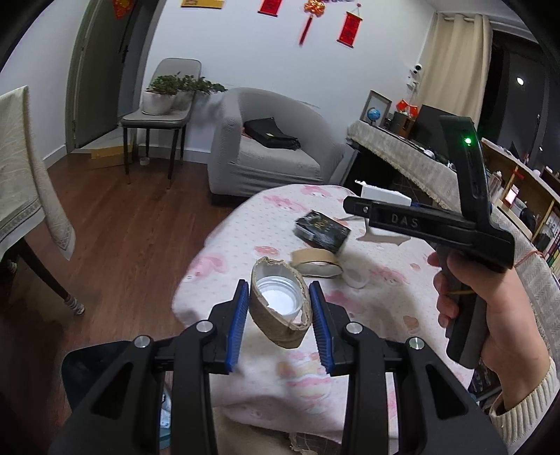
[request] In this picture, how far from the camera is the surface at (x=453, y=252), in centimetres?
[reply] 12.1cm
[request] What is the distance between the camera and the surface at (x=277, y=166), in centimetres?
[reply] 109.1cm
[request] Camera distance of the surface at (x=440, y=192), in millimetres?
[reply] 835mm
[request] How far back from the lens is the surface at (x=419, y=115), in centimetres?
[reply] 135.8cm
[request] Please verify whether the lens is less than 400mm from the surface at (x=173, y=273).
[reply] No
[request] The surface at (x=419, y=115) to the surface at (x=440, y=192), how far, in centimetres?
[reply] 105.1cm
